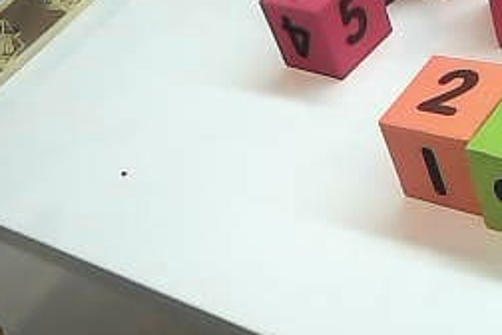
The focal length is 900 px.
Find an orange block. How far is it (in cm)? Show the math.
Position in the image: (451, 98)
Edge pixels: (420, 199), (463, 58)
Size in pixels = √((463 - 420)² + (199 - 58)²) = 147 px
Real size ≈ 7.0 cm
Depth = focal length · real size / size in pixels = 900 · 7.0 / 147 = 42.9 cm
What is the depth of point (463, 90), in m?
0.412
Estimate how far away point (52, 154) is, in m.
0.601
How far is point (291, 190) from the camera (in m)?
0.486
